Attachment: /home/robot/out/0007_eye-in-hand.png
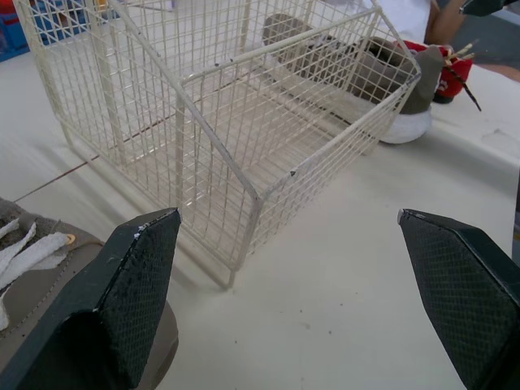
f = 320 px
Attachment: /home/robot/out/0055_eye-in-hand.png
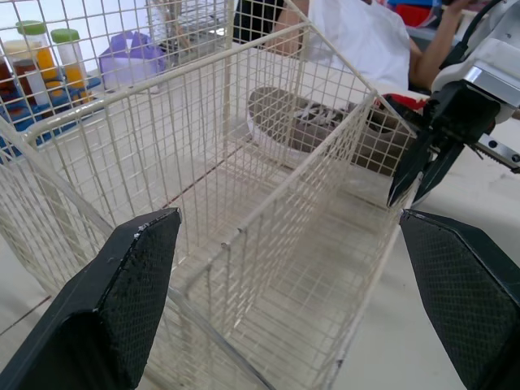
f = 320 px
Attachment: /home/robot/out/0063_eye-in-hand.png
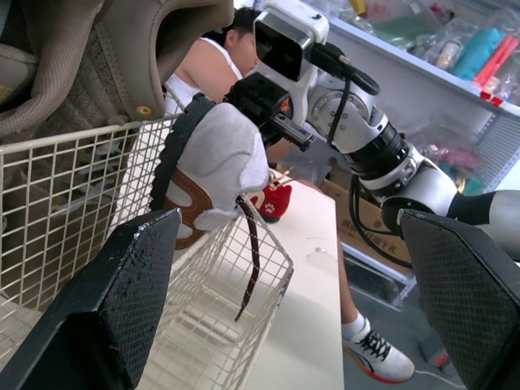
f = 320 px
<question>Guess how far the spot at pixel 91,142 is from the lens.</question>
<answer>18.5 centimetres</answer>
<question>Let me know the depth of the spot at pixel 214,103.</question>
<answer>19.5 centimetres</answer>
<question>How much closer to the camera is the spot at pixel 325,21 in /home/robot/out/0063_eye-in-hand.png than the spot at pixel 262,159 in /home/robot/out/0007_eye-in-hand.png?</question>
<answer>9.7 centimetres</answer>
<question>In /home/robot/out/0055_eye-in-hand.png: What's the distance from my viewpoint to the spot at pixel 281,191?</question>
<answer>17.8 centimetres</answer>
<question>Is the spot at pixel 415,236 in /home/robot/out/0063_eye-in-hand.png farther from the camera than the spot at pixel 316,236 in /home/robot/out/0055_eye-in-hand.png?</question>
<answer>no</answer>
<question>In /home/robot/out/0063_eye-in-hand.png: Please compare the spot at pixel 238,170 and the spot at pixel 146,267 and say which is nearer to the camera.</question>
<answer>the spot at pixel 146,267</answer>
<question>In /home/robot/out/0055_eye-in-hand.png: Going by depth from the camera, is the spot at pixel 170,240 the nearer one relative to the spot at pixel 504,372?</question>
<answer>no</answer>
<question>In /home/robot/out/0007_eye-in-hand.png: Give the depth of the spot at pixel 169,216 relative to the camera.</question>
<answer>9.0 centimetres</answer>
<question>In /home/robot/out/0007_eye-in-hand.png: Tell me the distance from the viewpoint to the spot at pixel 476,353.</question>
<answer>6.6 centimetres</answer>
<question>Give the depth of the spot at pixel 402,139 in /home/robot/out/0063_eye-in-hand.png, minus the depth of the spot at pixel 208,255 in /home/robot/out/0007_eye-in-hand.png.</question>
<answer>7.5 centimetres</answer>
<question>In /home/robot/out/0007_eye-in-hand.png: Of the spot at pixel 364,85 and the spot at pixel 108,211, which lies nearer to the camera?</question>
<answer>the spot at pixel 108,211</answer>
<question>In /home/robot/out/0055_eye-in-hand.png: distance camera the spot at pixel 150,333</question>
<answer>7.4 centimetres</answer>
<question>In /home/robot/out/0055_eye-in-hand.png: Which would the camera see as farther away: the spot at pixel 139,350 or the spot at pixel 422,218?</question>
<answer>the spot at pixel 422,218</answer>
